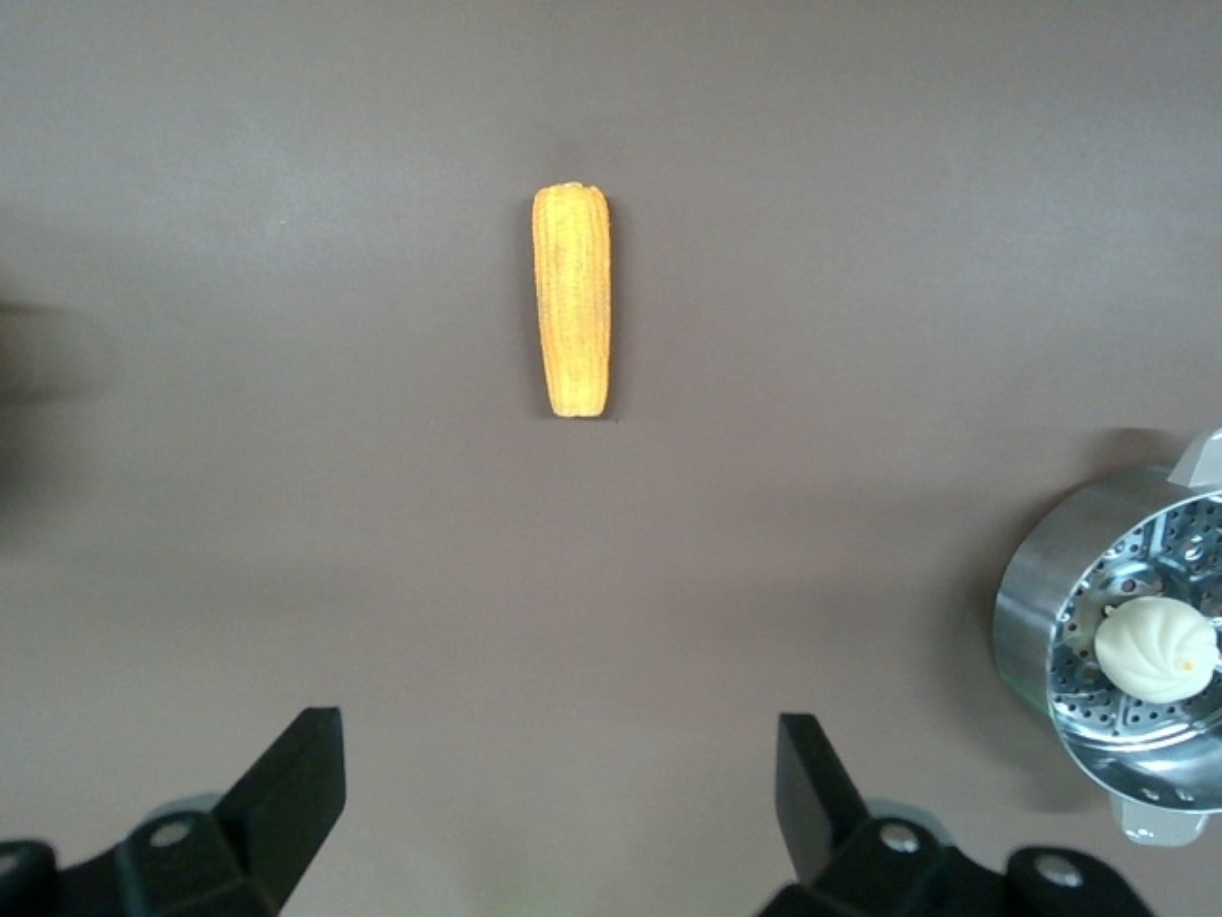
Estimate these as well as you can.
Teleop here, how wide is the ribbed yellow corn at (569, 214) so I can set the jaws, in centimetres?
~4.7 cm
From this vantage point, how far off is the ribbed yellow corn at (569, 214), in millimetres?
~476 mm
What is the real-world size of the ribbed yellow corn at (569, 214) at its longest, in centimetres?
~15.1 cm
